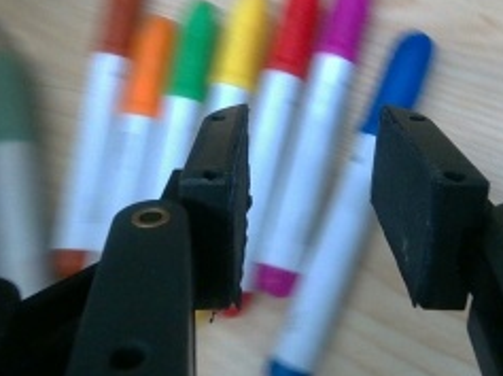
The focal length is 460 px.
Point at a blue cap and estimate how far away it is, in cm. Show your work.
Location: (408, 64)
Edges: (384, 78), (419, 93)
Apparent span = sqrt((419 - 384)^2 + (93 - 78)^2) = 38 px
True span: about 1.4 cm
Distance = focal length * true span / apparent span = 460 * 1.4 / 38 = 16.9 cm
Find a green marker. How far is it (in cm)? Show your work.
Location: (183, 94)
Edges: (165, 96), (200, 105)
Apparent span = sqrt((200 - 165)^2 + (105 - 96)^2) = 36 px
True span: about 1.5 cm
Distance = focal length * true span / apparent span = 460 * 1.5 / 36 = 19.2 cm
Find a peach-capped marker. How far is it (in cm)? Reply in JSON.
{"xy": [153, 43], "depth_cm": 19.3}
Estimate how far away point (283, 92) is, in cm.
17.8
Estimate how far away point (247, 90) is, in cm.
18.3
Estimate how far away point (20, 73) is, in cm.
20.3
